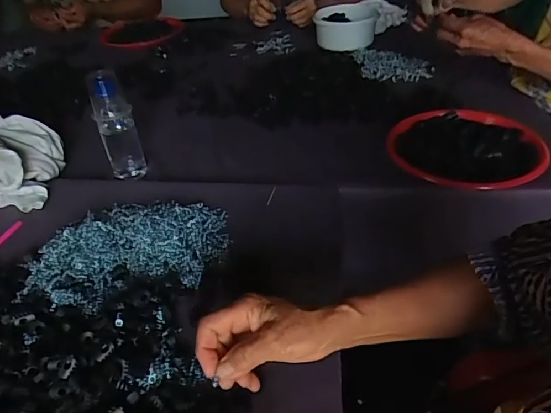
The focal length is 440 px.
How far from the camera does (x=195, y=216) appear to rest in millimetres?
621

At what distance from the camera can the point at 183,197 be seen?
2.244ft

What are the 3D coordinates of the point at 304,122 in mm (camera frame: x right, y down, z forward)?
(55, -165, 861)

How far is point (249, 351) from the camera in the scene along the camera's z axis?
350 millimetres

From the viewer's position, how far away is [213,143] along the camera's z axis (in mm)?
841

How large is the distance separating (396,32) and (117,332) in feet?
3.672

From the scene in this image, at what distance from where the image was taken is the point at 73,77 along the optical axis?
1.057m

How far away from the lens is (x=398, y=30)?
4.101 ft

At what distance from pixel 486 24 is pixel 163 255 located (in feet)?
2.139

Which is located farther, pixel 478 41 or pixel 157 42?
pixel 157 42

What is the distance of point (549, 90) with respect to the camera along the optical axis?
841 mm

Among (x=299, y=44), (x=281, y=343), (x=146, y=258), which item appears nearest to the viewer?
(x=281, y=343)

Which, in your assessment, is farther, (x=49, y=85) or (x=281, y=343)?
(x=49, y=85)

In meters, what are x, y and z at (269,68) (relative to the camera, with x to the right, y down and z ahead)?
(-0.014, -0.327, 1.038)

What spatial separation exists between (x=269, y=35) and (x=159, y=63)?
327 mm

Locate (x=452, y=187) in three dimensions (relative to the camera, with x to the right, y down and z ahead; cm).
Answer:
(26.1, -2.8, 66.9)

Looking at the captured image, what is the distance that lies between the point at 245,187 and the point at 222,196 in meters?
0.041

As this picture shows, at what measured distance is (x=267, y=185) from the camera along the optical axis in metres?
0.701

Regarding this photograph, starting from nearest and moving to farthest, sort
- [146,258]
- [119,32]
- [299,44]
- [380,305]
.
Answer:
1. [380,305]
2. [146,258]
3. [299,44]
4. [119,32]

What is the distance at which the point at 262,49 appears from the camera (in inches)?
47.77

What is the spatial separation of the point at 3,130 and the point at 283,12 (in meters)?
0.827

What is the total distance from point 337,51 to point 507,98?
42.4 cm

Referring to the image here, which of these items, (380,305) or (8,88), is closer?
(380,305)
